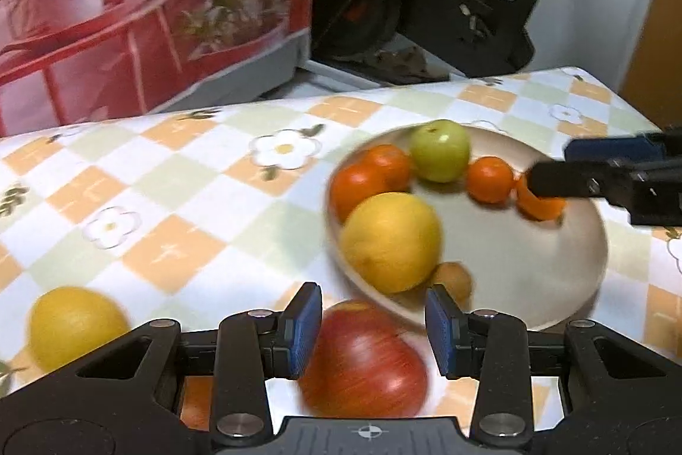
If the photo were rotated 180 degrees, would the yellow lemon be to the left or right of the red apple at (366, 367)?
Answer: right
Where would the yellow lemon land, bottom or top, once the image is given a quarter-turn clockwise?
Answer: top
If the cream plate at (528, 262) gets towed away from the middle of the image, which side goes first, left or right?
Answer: right
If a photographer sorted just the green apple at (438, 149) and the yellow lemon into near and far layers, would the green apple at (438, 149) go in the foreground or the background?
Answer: the background
